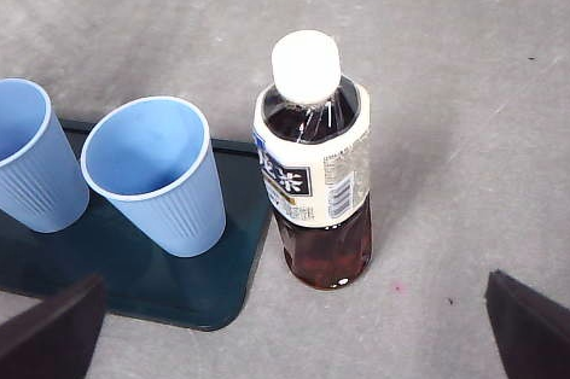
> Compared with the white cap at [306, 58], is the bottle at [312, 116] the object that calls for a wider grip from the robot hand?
yes
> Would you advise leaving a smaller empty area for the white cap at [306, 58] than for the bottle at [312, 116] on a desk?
yes
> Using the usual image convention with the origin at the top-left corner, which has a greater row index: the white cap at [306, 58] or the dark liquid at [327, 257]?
the dark liquid
